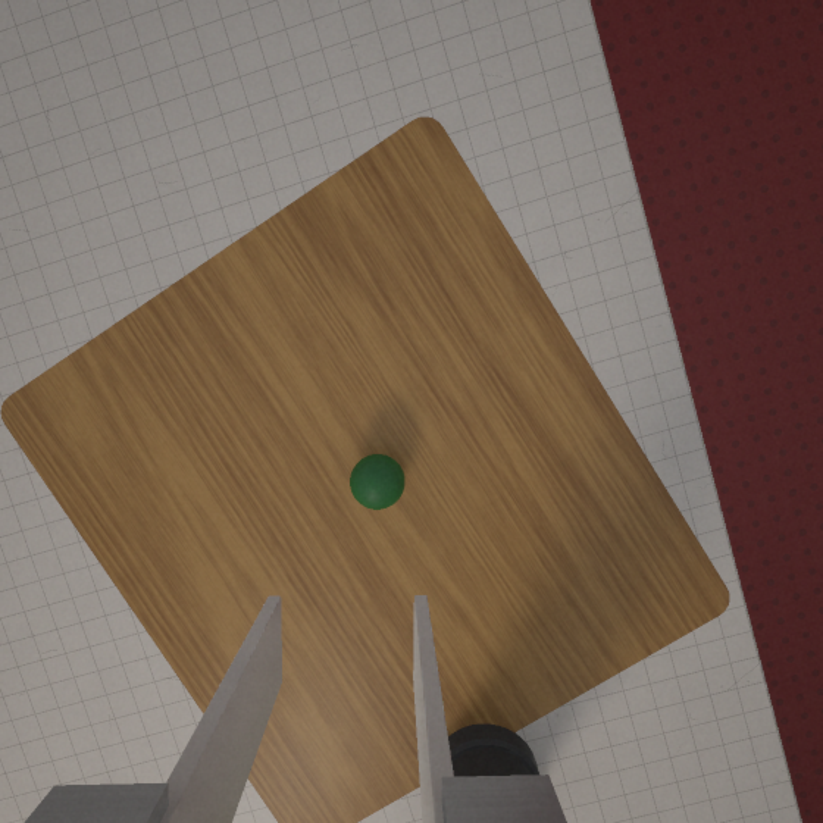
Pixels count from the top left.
Q1. Relative to my fingertips, how far to the side is the point at column 294, row 316? Roughly is fine.
A1. left by 7 centimeters

Q2. Give the horizontal offset in the image from the fingertips to the point at column 628, row 409. Roughly is fine.
A2. right by 20 centimeters

Q3. how far is the ball in front of gripper along the direction its pointing
Roughly is fine.
A3. 24 centimeters

Q4. How far must the jaws travel forward to reach the level of the point at column 13, row 300? Roughly is fine.
A4. 31 centimeters

Q5. Figure out whether the point at column 13, row 300 lies left or right of the hand.
A5. left

